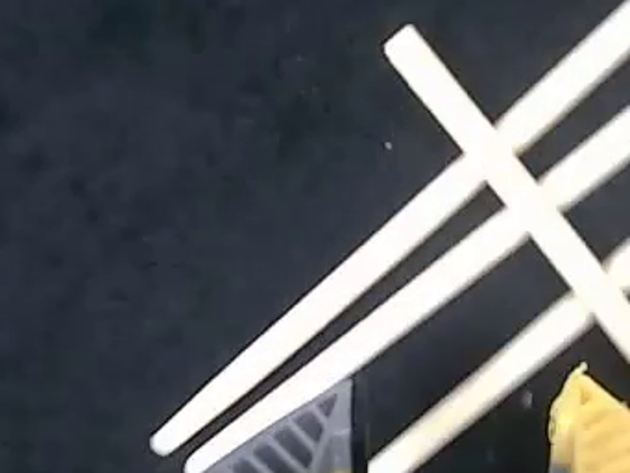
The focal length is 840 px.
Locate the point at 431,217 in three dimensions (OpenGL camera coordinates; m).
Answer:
(0.019, 0.003, -0.134)

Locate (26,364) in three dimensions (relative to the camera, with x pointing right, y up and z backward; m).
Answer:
(-0.049, -0.022, -0.149)

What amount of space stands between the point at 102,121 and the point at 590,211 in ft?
0.26

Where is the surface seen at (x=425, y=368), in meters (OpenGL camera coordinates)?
(0.019, -0.023, -0.142)

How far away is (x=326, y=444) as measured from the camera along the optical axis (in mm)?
113

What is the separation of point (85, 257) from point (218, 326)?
2.4 cm

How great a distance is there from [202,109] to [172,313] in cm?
3.4

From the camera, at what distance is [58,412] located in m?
0.15

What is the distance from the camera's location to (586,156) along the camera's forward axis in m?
0.13

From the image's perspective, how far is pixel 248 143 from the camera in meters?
0.14

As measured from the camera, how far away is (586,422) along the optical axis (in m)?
0.11

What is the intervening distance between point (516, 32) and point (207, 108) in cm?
5.0

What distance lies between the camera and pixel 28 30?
13.7 centimetres

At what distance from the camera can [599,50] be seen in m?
0.13

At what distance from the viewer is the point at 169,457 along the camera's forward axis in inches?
5.92

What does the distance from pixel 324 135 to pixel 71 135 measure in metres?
0.04

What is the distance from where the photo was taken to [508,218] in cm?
13.2

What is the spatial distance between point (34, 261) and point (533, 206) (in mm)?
82
